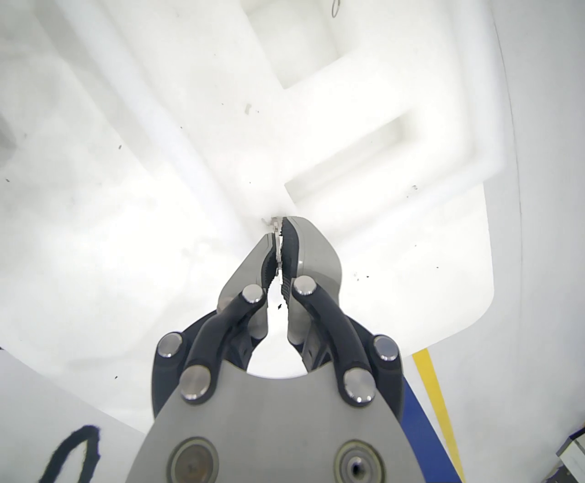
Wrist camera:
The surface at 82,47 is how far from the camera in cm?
13.5
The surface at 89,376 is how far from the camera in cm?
28.3
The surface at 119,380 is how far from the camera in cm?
29.1
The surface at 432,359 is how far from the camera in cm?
134.5
